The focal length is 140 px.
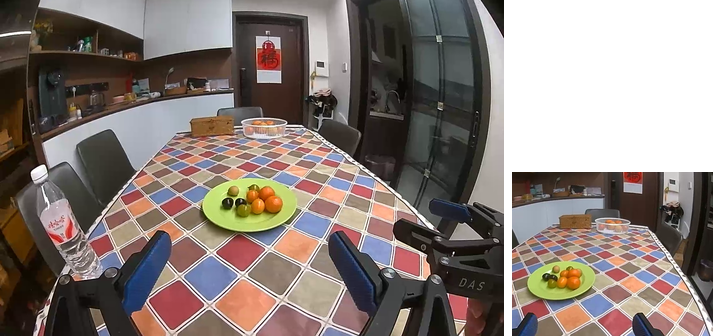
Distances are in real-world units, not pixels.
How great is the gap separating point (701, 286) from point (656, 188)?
68.56 inches

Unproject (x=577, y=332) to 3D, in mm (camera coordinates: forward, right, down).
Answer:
(273, -73, 168)

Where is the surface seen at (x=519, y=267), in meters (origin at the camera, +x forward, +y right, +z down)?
(0.509, -0.384, 0.048)

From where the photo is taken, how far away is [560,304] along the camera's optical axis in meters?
0.346

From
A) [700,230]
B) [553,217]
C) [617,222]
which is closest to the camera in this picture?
[617,222]

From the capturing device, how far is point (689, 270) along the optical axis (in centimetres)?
201.5

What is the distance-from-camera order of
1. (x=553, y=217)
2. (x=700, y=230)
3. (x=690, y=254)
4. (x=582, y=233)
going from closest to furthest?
1. (x=582, y=233)
2. (x=700, y=230)
3. (x=690, y=254)
4. (x=553, y=217)

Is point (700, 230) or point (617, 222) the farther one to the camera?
point (700, 230)

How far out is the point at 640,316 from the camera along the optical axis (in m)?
0.109

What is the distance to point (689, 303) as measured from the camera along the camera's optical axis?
387 mm

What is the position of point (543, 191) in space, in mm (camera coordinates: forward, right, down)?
(2155, -1147, -1150)

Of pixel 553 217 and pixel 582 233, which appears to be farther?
pixel 553 217

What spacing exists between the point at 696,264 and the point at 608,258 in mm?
1833

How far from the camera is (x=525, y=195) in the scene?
1837 millimetres

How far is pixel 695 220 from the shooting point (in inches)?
67.49

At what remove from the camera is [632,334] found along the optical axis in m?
0.283

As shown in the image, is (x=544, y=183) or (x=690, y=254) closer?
(x=690, y=254)

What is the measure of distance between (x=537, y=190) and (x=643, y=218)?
1.952 m

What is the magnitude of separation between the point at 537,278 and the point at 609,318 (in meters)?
0.275

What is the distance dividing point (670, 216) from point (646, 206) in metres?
0.552

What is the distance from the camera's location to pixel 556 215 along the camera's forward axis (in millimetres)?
2085

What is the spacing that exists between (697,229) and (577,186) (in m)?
1.910

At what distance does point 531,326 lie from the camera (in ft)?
0.290
